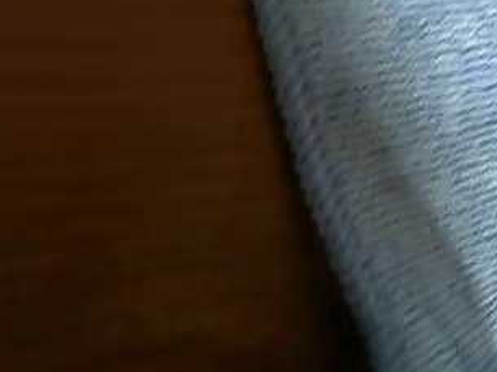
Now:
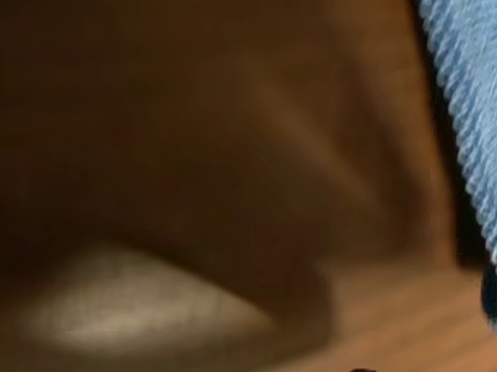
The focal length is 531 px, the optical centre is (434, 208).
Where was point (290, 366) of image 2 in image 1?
out of view
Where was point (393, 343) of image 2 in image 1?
out of view
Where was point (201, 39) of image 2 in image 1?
out of view
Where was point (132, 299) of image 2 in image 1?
out of view
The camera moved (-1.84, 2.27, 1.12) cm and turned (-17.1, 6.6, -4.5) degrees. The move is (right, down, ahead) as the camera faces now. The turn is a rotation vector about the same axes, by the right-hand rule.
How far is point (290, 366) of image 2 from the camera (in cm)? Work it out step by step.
Same point in image 1: out of view, so can't triangulate
Depth by eye ≈ 9.9 cm
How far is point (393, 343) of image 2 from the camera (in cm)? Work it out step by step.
Same point in image 1: out of view, so can't triangulate
Depth by eye ≈ 11.6 cm
